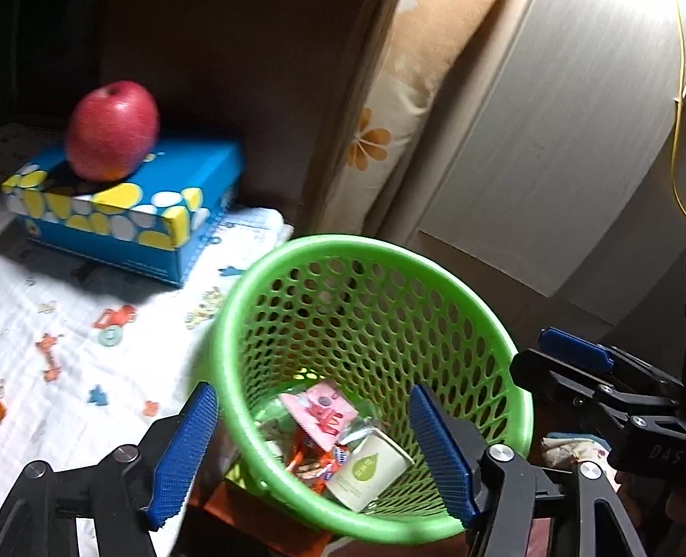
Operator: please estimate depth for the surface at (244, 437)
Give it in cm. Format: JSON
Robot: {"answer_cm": 16.2}
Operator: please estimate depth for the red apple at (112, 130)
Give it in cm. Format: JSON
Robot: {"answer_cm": 19.4}
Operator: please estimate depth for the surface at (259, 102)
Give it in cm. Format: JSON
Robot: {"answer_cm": 30.6}
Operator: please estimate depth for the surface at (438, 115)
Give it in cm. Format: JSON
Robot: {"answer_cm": 62.5}
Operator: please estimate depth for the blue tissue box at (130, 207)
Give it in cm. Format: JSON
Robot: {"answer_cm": 21.3}
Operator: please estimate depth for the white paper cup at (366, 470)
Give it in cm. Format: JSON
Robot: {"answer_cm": 30.3}
